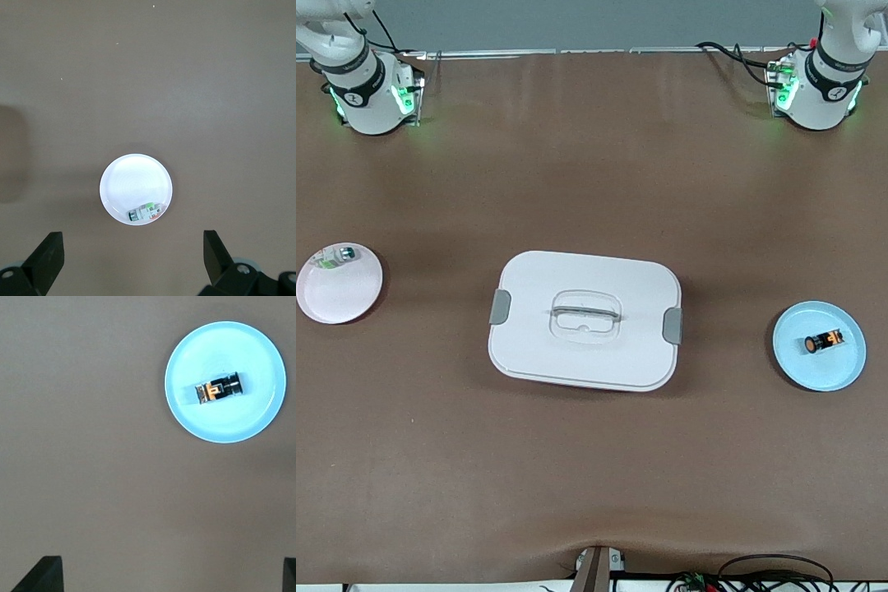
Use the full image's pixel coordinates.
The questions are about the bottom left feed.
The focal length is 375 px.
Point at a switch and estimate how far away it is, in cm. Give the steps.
Pixel: (220, 390)
Edge pixels: (197, 394), (240, 382)
Size in pixels = sqrt((240 - 197)^2 + (394 - 382)^2) = 45 px
Actual size: about 6.8 cm
Distance from the camera = focal length * actual size / size in pixels = 375 * 6.8 / 45 = 56.7 cm
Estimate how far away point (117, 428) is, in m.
0.61
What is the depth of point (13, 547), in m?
0.66
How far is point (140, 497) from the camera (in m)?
0.64
